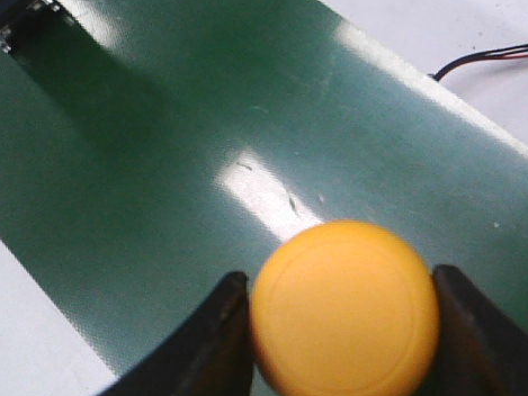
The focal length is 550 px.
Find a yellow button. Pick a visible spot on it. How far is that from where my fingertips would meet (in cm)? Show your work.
Where the fingertips would meet: at (351, 313), depth ≈ 11.7 cm
Yellow button: at (345, 309), depth ≈ 10.1 cm
Ahead = object depth − fingertip depth = 10.1 − 11.7 = -1.6 cm
Right of the fingertips ≈ -0.2 cm
Down from the fingertips ≈ -0.5 cm
Distance = √(ahead² + right² + down²) = √((-1.6)² + (-0.2)² + (-0.5)²) = 1.7 cm
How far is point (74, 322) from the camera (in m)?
0.194
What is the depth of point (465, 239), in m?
0.181
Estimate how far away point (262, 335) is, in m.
0.101
